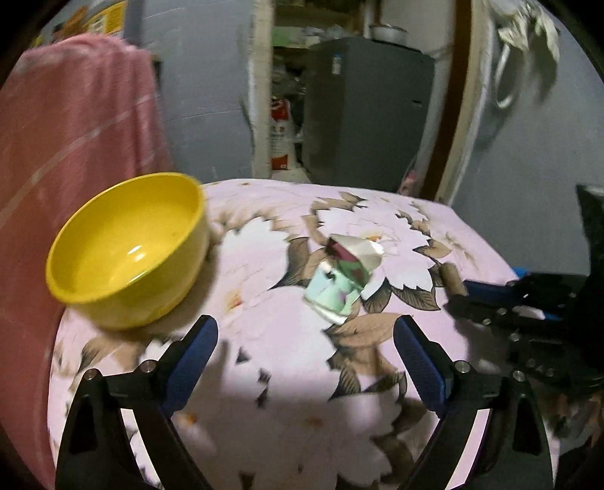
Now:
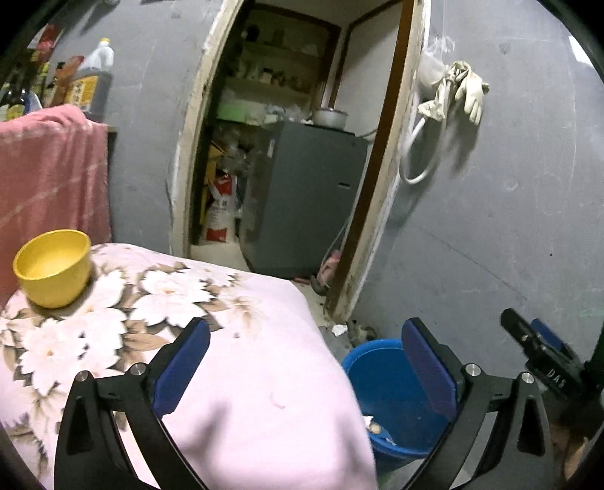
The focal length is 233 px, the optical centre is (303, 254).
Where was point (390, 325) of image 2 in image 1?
hidden
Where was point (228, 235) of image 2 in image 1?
[290, 162]
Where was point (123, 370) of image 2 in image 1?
[360, 390]
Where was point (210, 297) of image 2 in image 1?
[426, 238]
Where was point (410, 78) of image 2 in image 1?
[481, 3]
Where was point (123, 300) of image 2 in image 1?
[295, 268]
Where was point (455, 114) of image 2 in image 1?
[530, 46]
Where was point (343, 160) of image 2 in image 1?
[414, 78]
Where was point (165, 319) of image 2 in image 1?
[385, 283]
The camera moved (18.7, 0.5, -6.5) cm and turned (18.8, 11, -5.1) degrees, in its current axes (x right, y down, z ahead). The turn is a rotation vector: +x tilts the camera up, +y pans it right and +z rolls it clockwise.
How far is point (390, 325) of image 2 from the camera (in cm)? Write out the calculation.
Same point in image 1: hidden, so can't triangulate
Estimated depth ≈ 91.7 cm
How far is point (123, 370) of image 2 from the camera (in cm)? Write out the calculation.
Same point in image 1: (360, 390)
Lens distortion: too large to triangulate
Estimated depth ≈ 15.8 cm
